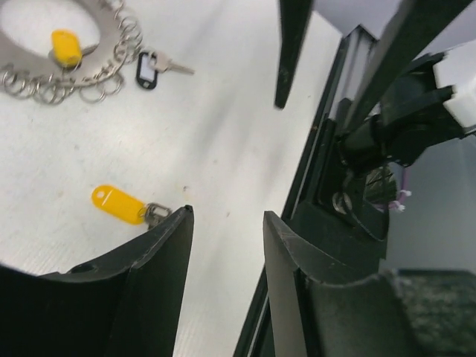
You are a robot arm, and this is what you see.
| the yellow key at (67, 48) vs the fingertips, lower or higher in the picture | higher |
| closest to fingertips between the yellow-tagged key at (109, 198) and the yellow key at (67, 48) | yellow-tagged key |
